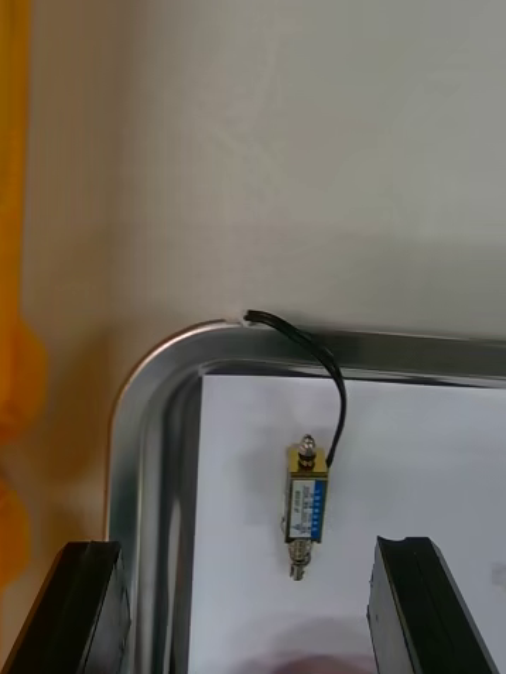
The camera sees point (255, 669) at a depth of twenty-three centimetres.
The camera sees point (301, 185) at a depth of nineteen centimetres.
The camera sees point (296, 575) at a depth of twenty-one centimetres.
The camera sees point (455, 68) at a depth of eighteen centimetres.
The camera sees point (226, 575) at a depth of twenty-two centimetres.
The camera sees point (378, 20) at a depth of seventeen centimetres.
